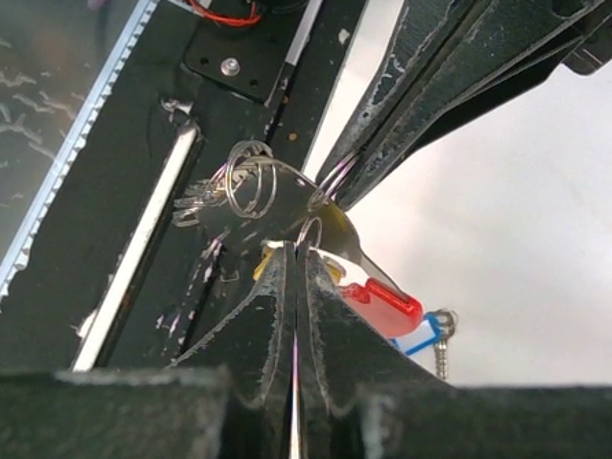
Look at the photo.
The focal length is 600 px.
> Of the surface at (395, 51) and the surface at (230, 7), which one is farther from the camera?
surface at (230, 7)
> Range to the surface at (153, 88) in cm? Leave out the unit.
42.8
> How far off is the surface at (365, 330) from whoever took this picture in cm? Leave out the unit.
9.3
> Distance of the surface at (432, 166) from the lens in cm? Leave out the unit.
48.0
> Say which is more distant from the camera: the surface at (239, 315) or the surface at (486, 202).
surface at (486, 202)
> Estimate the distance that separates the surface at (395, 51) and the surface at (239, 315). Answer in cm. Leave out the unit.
7.7
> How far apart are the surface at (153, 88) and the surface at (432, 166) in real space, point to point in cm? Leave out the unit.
22.7
